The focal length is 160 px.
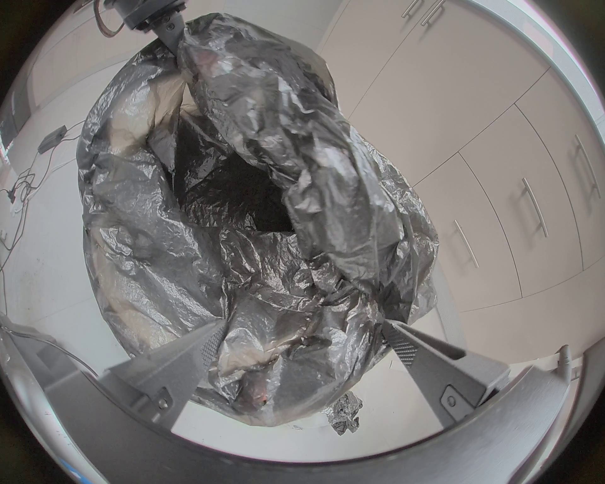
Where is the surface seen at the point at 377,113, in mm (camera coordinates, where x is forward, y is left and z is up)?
(444, -262, 449)

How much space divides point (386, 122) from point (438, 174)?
0.803 ft

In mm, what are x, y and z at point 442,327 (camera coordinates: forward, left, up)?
(492, -582, -354)

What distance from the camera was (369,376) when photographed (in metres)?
0.33

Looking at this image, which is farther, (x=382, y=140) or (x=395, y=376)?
(x=382, y=140)

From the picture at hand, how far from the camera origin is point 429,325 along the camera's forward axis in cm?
46.7

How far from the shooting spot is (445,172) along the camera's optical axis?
34.4 cm

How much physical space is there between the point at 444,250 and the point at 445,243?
0.084 feet

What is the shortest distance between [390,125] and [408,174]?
177 millimetres

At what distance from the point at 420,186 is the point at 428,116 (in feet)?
0.70

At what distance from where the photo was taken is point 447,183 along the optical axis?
1.151ft

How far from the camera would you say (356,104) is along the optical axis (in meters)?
0.49

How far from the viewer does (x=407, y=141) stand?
0.40 m

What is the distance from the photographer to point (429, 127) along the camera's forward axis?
329 mm

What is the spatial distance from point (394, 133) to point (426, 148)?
0.391 feet

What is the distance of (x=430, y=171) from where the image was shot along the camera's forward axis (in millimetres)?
382

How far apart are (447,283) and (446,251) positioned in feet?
0.39

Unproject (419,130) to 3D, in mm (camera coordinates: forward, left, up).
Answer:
(358, -349, 334)

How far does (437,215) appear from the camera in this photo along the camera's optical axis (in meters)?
0.40

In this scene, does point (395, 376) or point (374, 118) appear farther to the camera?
point (374, 118)
